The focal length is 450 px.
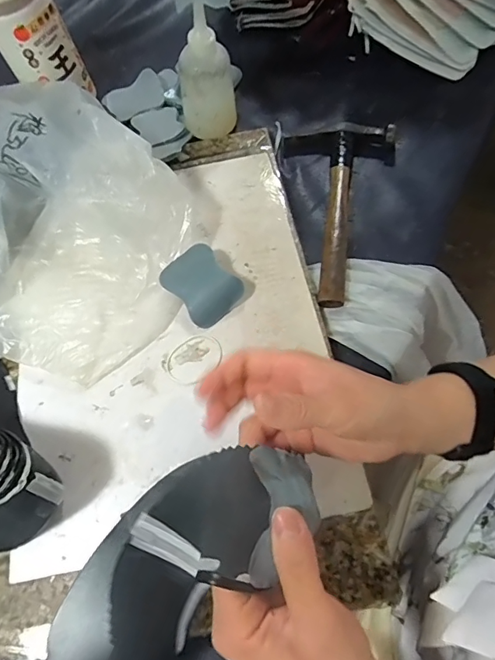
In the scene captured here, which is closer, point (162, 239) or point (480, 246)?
point (162, 239)

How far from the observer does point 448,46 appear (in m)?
0.518

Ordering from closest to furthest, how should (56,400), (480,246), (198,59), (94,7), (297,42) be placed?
(56,400), (198,59), (297,42), (94,7), (480,246)

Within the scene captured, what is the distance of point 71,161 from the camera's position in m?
0.444

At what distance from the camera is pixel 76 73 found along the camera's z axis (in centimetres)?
54.8

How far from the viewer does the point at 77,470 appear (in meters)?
0.386

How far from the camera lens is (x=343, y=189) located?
0.485 m

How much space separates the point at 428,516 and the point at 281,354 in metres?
0.255

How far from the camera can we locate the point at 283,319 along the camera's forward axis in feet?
1.410

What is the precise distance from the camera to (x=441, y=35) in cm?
51.2

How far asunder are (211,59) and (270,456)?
0.423m

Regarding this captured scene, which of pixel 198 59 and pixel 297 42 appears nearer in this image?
pixel 198 59

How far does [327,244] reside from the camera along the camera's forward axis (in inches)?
18.18

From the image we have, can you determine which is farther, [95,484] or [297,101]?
[297,101]

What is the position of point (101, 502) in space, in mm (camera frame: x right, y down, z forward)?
(-121, 142, 373)

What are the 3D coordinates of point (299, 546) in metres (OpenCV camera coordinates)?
(0.026, 0.107, 0.228)

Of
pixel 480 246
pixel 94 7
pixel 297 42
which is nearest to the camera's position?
pixel 297 42

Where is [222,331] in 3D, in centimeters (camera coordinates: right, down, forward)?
(-2.4, 0.1, 42.8)

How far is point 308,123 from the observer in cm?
55.9

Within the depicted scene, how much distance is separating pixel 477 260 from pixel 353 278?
0.967 metres

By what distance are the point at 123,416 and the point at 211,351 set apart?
9.8cm

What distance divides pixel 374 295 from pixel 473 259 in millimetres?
968

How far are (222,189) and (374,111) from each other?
21.7cm
